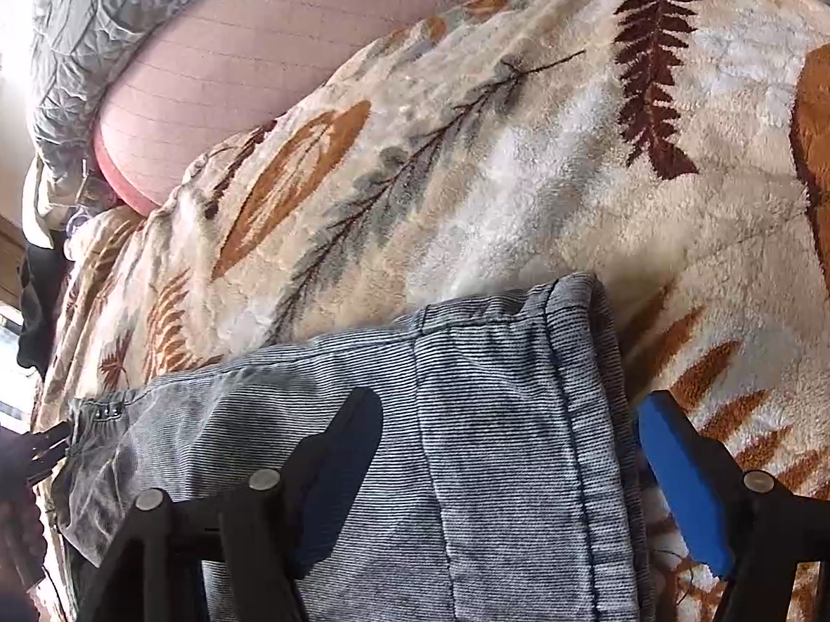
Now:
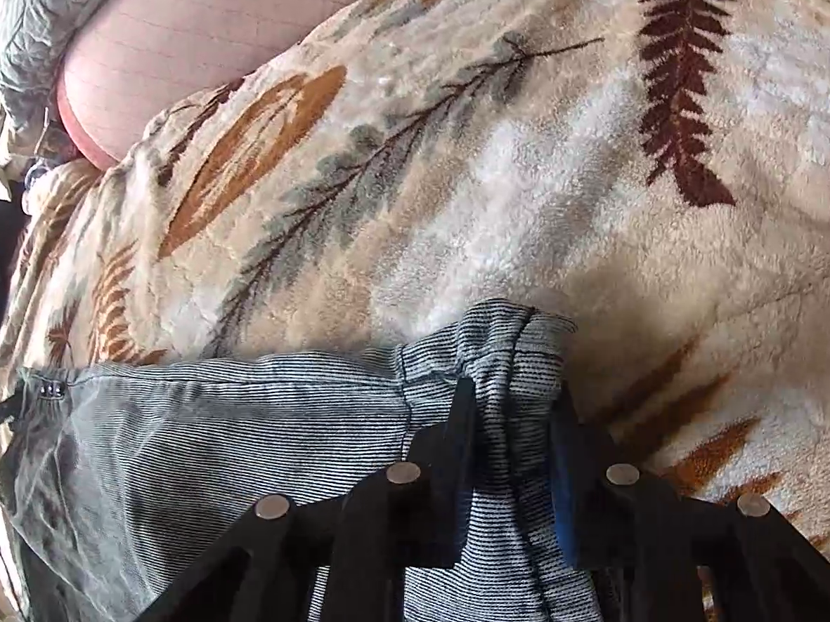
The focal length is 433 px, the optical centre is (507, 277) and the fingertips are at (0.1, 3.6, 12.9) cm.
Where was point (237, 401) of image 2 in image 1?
[288, 376]
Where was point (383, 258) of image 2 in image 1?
[415, 250]
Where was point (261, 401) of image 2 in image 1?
[308, 373]
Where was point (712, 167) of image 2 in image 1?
[680, 145]
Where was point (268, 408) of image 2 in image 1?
[314, 379]
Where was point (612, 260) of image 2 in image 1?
[600, 228]
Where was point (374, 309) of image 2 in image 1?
[408, 291]
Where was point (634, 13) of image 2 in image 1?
[611, 24]
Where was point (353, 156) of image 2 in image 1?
[384, 173]
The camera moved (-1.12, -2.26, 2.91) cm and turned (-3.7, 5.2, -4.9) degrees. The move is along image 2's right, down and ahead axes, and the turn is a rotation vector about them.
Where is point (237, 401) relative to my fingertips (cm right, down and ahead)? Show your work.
Same point in image 1: (288, 376)
Lens distortion: too large to triangulate
Depth ≈ 13.6 cm
Right of the camera ≈ -10.2 cm
Down from the camera ≈ 4.7 cm
From the fingertips = (right, down, depth) - fingertips = (-10.2, 4.7, 13.6) - (0.1, 3.6, 12.9) = (-10.3, 1.1, 0.7) cm
Would closing now pinch that exact spot? no
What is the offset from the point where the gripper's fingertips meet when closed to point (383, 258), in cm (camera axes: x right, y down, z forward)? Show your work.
Same point in image 1: (415, 250)
Lens distortion: small
Without the rotation = (415, 250) rotated by (3.7, -5.2, 4.9) degrees = (376, 211)
Parallax in y = 211 - 258 = -47 px
Pixels from centre = 211 - 277 = -66 px
Depth = (focal length × move down - pixels from centre × move ahead) / parallax = (433 × (-2.26) - (-66) × 2.91) / (-47) = (-978.58 - (-192.06)) / (-47) = -786.52 / (-47) = 16.7 cm
Right of the camera = (x - centre x) × depth / focal length = (383 - 507) × 16.7 / 433 = -4.8 cm
Down from the camera = (y - centre y) × depth / focal length = (258 - 277) × 16.7 / 433 = -0.7 cm
From the fingertips = (right, down, depth) - fingertips = (-4.8, -0.7, 16.7) - (0.1, 3.6, 12.9) = (-4.9, -4.3, 3.8) cm
Would closing now pinch that exact spot? no
